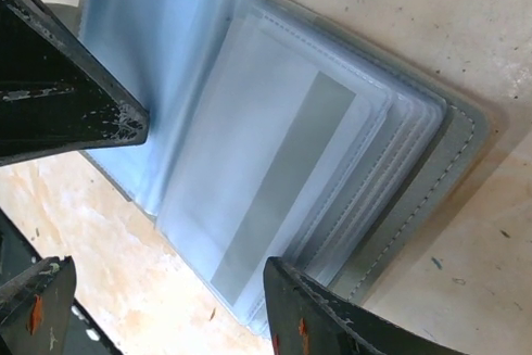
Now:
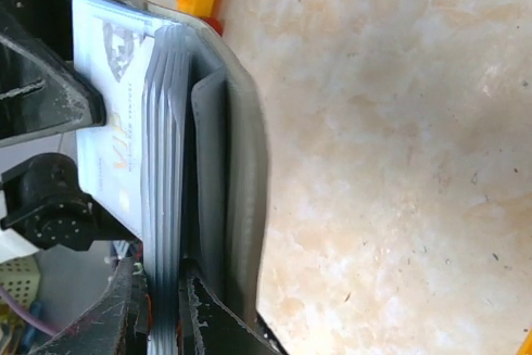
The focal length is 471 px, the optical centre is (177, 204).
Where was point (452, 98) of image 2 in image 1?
out of view
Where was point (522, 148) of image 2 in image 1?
[480, 67]
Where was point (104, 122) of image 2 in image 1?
moved
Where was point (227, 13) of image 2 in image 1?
out of view
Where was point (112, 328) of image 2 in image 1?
on the gripper
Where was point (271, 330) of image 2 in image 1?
[121, 351]
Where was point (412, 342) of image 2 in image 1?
out of view
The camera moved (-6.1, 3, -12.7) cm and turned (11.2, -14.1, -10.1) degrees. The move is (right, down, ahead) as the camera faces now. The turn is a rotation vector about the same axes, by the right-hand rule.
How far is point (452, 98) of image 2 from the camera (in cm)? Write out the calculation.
In image 1: out of view, so can't triangulate
Estimated depth ≈ 25.2 cm
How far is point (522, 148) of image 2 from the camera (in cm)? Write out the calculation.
In image 1: (480, 67)
Lens distortion: too large to triangulate
Estimated depth ≈ 22.3 cm
